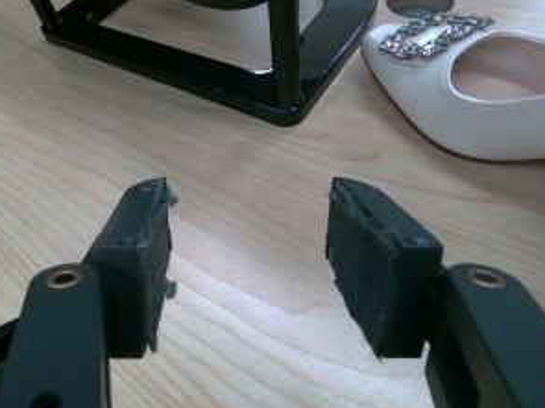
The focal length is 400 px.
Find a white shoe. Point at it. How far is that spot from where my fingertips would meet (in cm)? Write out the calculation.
Where the fingertips would meet: at (248, 211), depth ≈ 11.2 cm
White shoe: at (455, 96), depth ≈ 20.2 cm
Forward = object depth - fingertip depth = 20.2 - 11.2 = 9.0 cm
Right of the fingertips ≈ 11.2 cm
Down from the fingertips ≈ -5.3 cm
Total distance = √(forward² + right² + down²) = √(9.0² + 11.2² + (-5.3)²) = 15.3 cm
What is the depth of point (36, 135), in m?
0.30
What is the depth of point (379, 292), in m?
0.07
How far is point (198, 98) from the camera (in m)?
0.29
